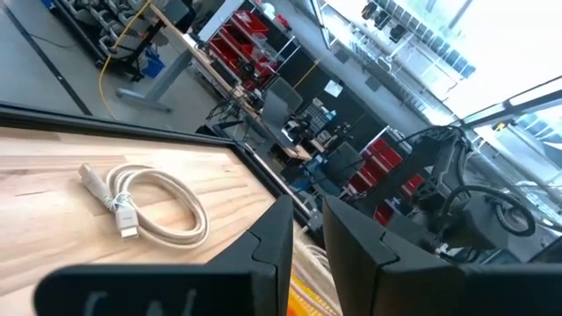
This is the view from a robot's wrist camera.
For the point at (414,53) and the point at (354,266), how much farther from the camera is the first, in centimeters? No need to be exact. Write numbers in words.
three hundred eighty-two centimetres
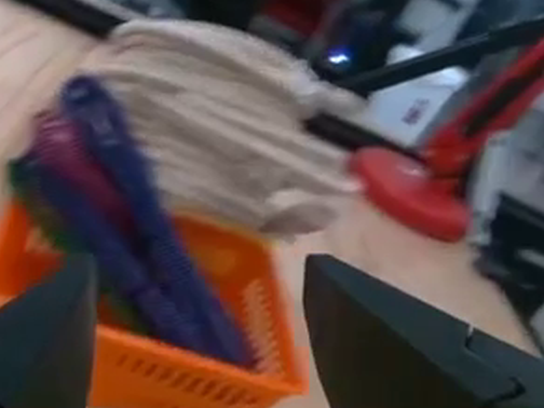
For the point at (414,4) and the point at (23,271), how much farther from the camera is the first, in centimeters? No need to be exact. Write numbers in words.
three hundred seventy centimetres
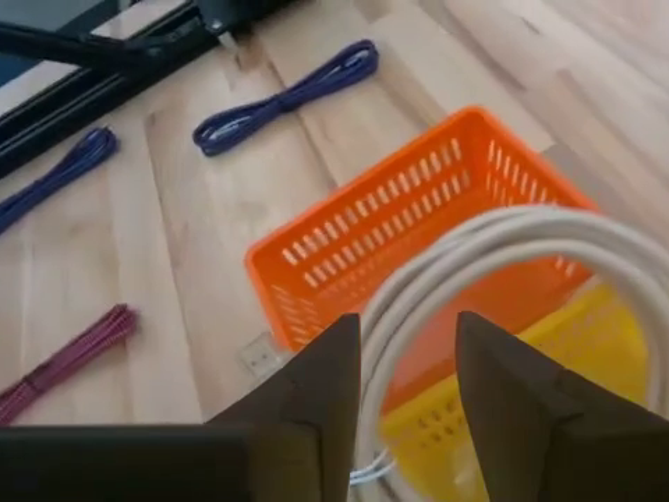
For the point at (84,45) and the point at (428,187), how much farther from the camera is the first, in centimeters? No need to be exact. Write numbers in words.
eighteen centimetres
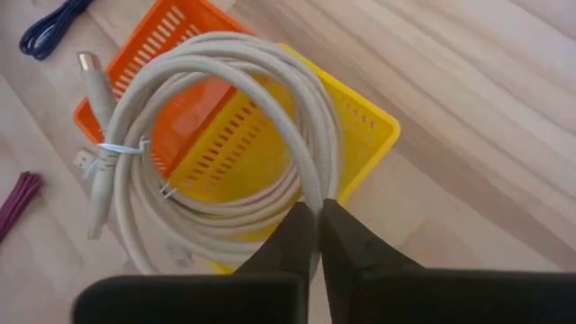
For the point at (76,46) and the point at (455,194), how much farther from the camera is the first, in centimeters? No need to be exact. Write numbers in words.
twelve centimetres
